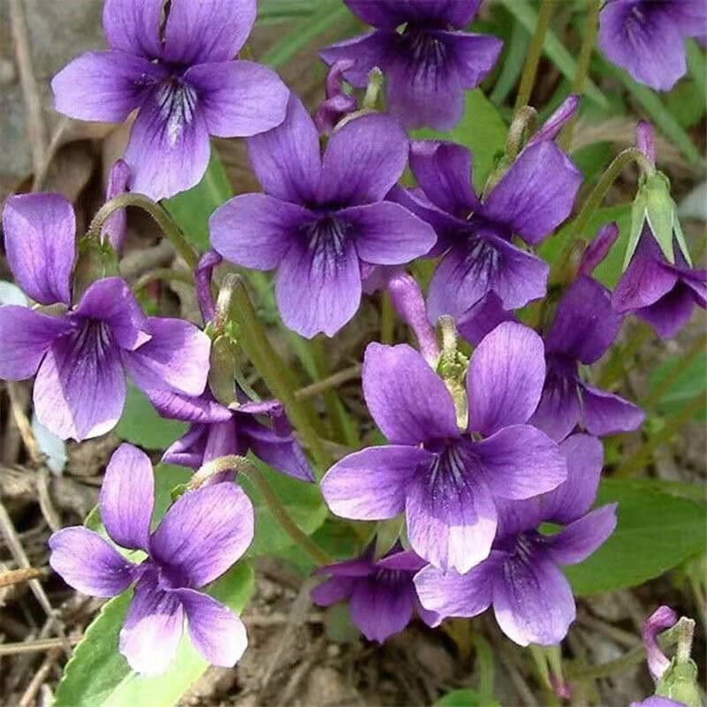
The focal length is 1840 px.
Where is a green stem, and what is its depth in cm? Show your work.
Position in the image: (270, 365)
Endpoints: (226, 277), (323, 469)
Span in pixels = √((323 − 226)² + (469 − 277)²) = 215 px
Physical span ≈ 1.8 cm
Depth = focal length × physical span ÷ span in pixels = 1840 × 1.8 ÷ 215 = 15.4 cm
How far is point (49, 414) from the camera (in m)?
0.138
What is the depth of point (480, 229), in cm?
14.2
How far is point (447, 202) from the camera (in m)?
0.142
